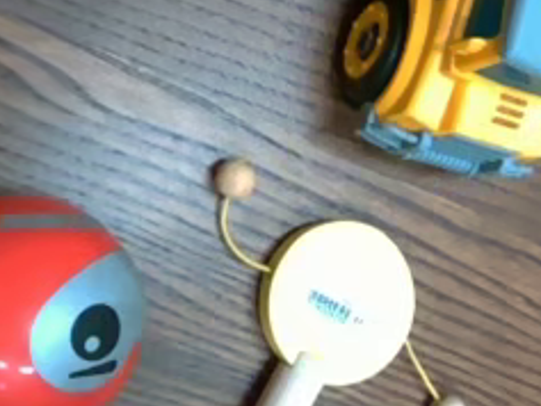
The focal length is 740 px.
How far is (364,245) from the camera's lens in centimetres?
23.2

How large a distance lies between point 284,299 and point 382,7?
3.50 inches

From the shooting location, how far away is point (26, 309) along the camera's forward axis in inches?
5.87

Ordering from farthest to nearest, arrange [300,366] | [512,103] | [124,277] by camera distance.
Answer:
[300,366], [512,103], [124,277]

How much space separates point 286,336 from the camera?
8.80 inches

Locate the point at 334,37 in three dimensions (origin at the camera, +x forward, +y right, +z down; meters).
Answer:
(0.233, 0.019, -0.050)

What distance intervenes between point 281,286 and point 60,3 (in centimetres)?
10.3

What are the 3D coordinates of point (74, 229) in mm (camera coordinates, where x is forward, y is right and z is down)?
(164, -44, 6)

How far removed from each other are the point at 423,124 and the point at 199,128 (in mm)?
64

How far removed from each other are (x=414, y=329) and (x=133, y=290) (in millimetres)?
115

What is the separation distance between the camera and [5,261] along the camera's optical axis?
15.1 cm

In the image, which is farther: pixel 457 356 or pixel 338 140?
pixel 457 356

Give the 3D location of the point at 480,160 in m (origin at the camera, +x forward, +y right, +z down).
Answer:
(0.225, 0.061, -0.012)

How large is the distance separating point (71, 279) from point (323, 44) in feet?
0.381

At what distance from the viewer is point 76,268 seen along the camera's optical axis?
0.512ft

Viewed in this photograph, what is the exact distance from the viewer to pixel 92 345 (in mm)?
156

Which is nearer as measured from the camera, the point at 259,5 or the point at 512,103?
the point at 512,103

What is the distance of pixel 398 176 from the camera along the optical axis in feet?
0.798

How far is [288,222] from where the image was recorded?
0.231 m

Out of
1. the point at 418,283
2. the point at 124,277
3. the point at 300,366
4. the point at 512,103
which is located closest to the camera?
the point at 124,277

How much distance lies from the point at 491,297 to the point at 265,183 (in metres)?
0.092

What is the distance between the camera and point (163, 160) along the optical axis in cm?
21.6

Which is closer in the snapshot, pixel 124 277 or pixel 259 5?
pixel 124 277
